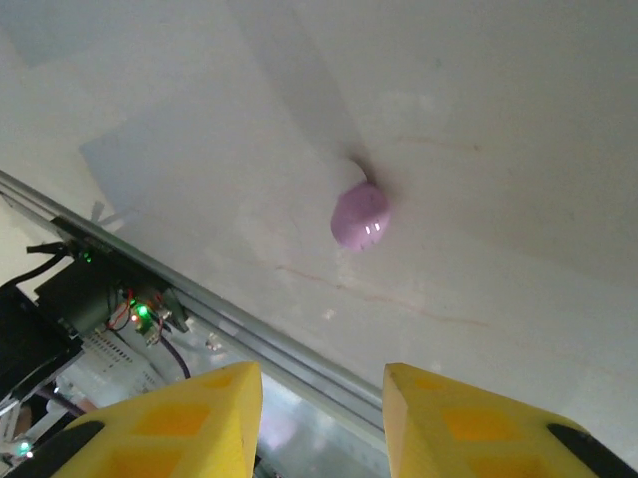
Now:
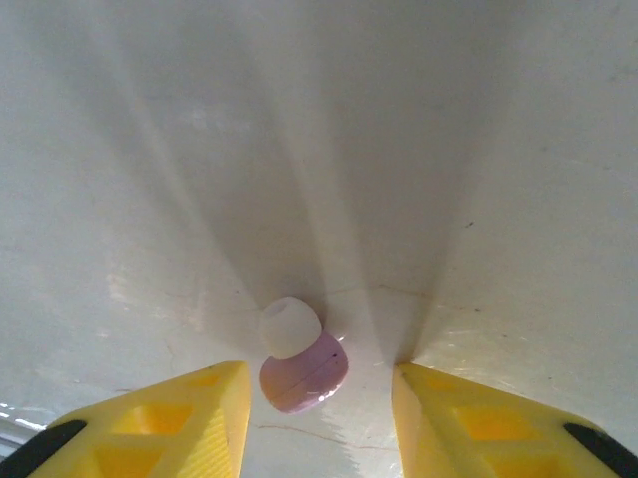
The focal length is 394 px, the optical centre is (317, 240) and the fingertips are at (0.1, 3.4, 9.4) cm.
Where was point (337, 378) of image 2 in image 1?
[377, 213]
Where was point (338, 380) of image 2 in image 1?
[378, 215]
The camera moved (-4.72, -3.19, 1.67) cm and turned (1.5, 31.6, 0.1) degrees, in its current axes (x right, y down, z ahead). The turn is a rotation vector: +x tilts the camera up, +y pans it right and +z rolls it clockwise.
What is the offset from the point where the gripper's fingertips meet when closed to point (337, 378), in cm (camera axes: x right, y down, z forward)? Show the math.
Same point in image 1: (377, 213)
Lens distortion: small
Without the rotation = (377, 213) rotated by (-1.5, -31.6, -0.1) degrees = (150, 222)
Disparity in x = 150 − 337 = -187 px
Pixels from centre = 150 − 317 = -167 px
Depth = (focal length × move right − pixels from centre × move ahead) ÷ disparity = (394 × (-4.72) − (-167) × 1.67) ÷ (-187) = (-1859.68 − (-278.89)) ÷ (-187) = -1580.79 ÷ (-187) = 8.5 cm
Right of the camera = (x − centre x) × depth ÷ focal length = (337 − 317) × 8.5 ÷ 394 = 0.4 cm
Down from the camera = (y − centre y) × depth ÷ focal length = (378 − 240) × 8.5 ÷ 394 = 3.0 cm
Offset = (right, down, depth) − fingertips = (0.4, 3.0, 8.5) − (0.1, 3.4, 9.4) = (0.3, -0.4, -0.9) cm
Would the fingertips close on that exact spot? yes
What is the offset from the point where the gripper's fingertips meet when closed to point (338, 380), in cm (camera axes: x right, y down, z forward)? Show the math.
Same point in image 1: (378, 215)
Lens distortion: small
Without the rotation = (378, 215) rotated by (-1.5, -31.6, -0.1) degrees = (151, 224)
Disparity in x = 151 − 338 = -187 px
Pixels from centre = 151 − 317 = -166 px
Depth = (focal length × move right − pixels from centre × move ahead) ÷ disparity = (394 × (-4.72) − (-166) × 1.67) ÷ (-187) = (-1859.68 − (-277.22)) ÷ (-187) = -1582.46 ÷ (-187) = 8.5 cm
Right of the camera = (x − centre x) × depth ÷ focal length = (338 − 317) × 8.5 ÷ 394 = 0.5 cm
Down from the camera = (y − centre y) × depth ÷ focal length = (380 − 240) × 8.5 ÷ 394 = 3.0 cm
Offset = (right, down, depth) − fingertips = (0.5, 3.0, 8.5) − (0.1, 3.4, 9.4) = (0.4, -0.4, -0.9) cm
Would the fingertips close on that exact spot? yes
